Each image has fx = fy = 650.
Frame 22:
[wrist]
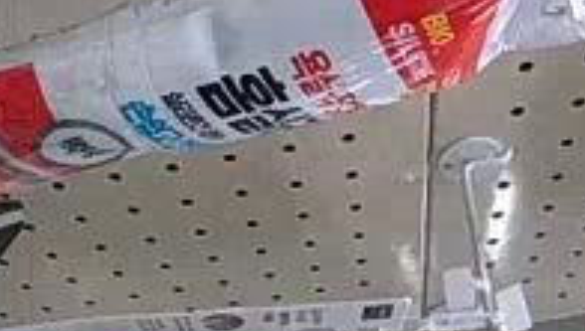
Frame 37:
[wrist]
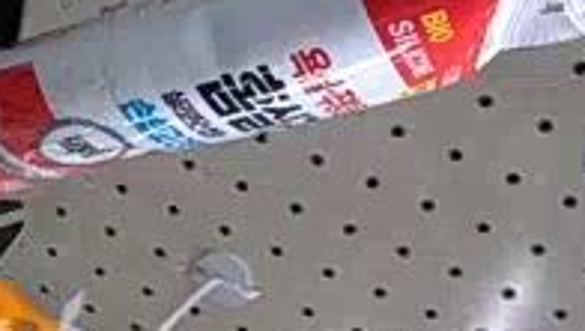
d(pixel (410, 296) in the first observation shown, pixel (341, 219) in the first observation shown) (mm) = 109
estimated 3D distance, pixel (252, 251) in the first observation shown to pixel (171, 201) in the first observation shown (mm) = 67
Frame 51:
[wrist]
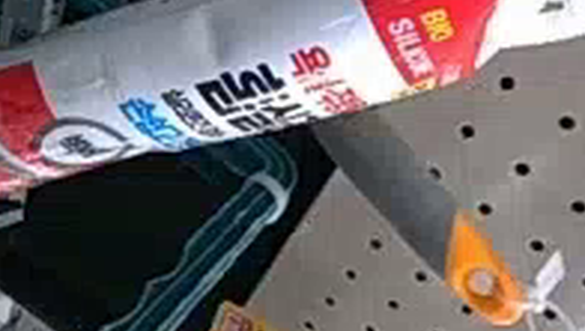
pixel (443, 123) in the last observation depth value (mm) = 288
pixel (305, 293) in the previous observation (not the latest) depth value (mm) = 356
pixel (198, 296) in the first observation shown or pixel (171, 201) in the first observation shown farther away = pixel (198, 296) in the first observation shown
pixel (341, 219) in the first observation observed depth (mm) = 366
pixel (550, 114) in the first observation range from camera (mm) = 313
